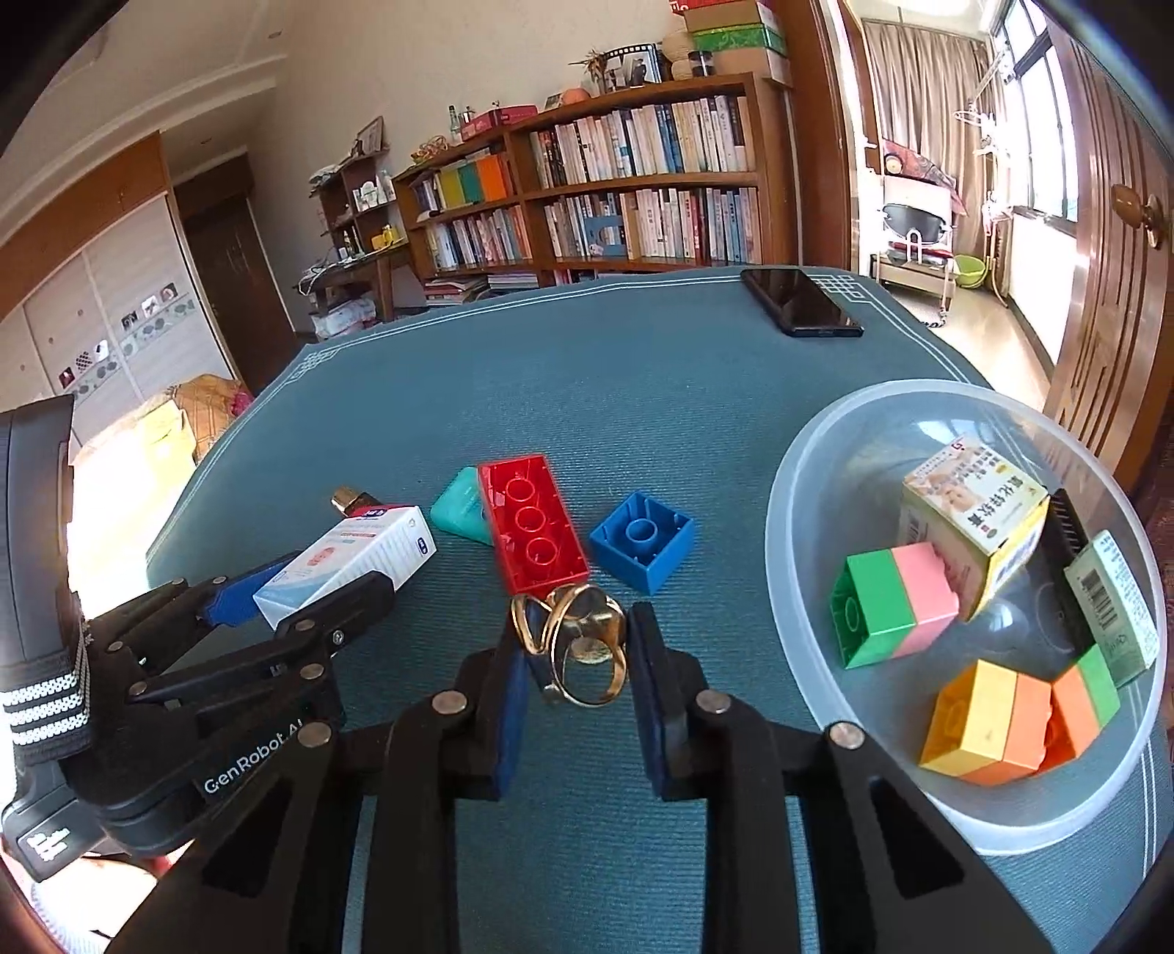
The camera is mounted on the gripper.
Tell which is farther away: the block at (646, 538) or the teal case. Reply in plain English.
Of the block at (646, 538) and the teal case, the camera is farther from the teal case.
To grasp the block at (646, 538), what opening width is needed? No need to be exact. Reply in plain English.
For the block at (646, 538), the width is 0.04 metres.
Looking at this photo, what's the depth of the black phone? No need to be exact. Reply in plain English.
The picture puts the black phone at a depth of 0.36 metres.
